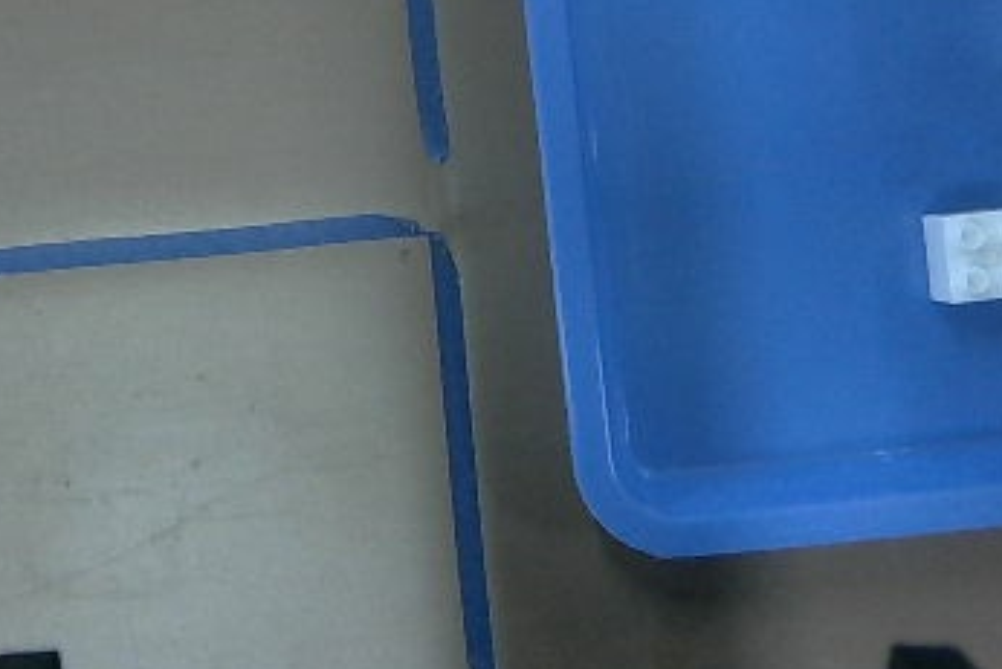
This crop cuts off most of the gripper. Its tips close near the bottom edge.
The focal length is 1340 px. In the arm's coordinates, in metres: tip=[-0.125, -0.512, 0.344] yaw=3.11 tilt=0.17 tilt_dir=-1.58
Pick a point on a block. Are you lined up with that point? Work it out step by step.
Block: pixel (980, 250)
Going straight down, the gripper lands at: (424, 381)
Error right in the picture ≈ 0.203 m
Error up in the picture ≈ 0.046 m
Picture right, in the arm's axes = (cos(yaw), sin(yaw)) = (cos(3.11), sin(3.11)) = (-1.000, 0.032)
Picture up, in the arm's axes = (-sin(yaw), cos(yaw)) = (-0.032, -1.000)
Move = error right × picture right + error up × picture up = 0.203 × (-1.000, 0.032) + 0.046 × (-0.032, -1.000) = (-0.204, -0.040) m
New position = tip + move = (-0.125, -0.512) + (-0.204, -0.040) = (-0.329, -0.552) m
Distance to move = √((-0.204)² + (-0.040)²) = 0.208 m
Lined up (within 0.02 m)? 0.208 ≥ 0.02, so no
